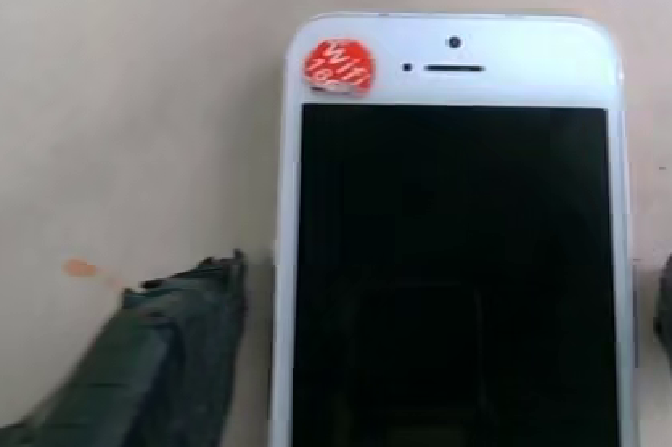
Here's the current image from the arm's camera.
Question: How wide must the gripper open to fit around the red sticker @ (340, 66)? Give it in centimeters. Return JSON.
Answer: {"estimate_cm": 1.1}

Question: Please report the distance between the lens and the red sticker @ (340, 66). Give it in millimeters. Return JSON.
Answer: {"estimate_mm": 104}

